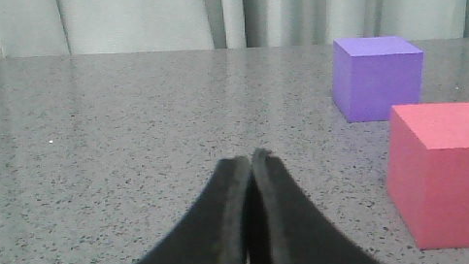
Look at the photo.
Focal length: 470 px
> How wide do my fingers need to spread to hold the purple cube? No need to be exact.
The real width of the purple cube is roughly 0.08m.
> From the camera's point of view, is the purple cube or the pinkish-red block farther away?
Between the pinkish-red block and the purple cube, the more distant from the lens is the purple cube.
> Now find how far the pinkish-red block located at column 466, row 167 is from the purple cube located at column 378, row 70. No need to be exact.
The real-world distance between the purple cube located at column 378, row 70 and the pinkish-red block located at column 466, row 167 is approximately 0.17m.
